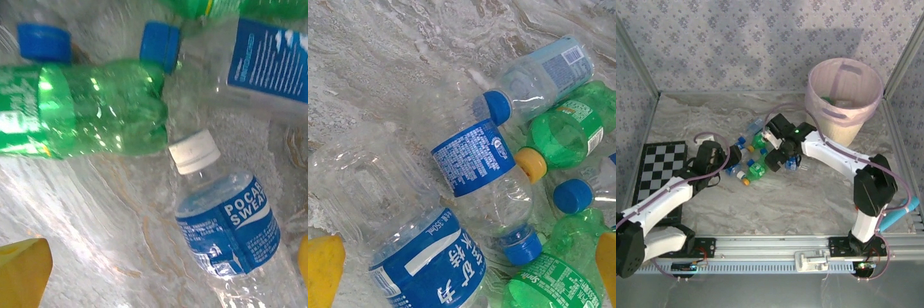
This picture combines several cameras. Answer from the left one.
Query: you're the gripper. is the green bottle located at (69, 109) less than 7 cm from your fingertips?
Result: No.
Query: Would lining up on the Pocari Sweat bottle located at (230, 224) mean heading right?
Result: Yes.
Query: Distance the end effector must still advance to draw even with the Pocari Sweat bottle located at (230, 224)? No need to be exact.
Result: 0.05 m.
